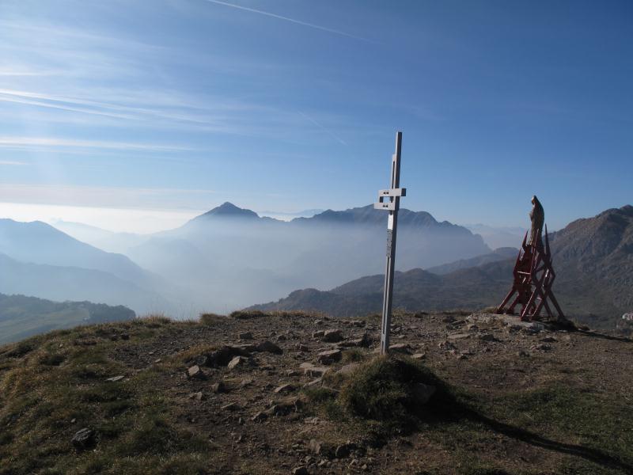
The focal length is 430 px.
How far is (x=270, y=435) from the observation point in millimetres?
6930

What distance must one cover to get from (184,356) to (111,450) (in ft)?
14.0

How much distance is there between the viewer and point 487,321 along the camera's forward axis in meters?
15.9

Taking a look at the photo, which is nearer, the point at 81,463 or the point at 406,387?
the point at 81,463

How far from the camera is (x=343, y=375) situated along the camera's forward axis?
8391 mm

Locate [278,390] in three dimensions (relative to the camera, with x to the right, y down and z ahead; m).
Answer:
(-0.77, 3.09, 8.62)

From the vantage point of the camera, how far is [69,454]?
268 inches

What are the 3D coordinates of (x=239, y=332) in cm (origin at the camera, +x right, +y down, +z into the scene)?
(-270, 331, 1496)

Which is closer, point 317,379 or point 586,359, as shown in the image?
point 317,379

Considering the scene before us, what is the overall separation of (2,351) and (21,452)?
836 centimetres

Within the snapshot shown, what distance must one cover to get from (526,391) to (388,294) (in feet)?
10.8

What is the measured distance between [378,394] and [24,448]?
5.98 metres

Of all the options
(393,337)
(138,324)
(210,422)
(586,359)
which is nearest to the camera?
(210,422)

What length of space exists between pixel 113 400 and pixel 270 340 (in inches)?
209

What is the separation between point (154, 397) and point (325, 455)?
13.3 feet

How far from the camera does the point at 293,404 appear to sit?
7844 mm

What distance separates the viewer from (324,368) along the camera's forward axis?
9.59 meters

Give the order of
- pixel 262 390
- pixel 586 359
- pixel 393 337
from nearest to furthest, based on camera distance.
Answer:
pixel 262 390
pixel 586 359
pixel 393 337

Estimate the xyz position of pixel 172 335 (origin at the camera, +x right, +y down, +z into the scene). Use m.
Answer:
(-4.86, 3.31, 14.46)

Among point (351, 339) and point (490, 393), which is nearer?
point (490, 393)

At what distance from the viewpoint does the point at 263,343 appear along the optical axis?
39.3 feet

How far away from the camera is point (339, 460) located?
6074 millimetres

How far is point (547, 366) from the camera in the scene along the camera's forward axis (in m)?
10.2
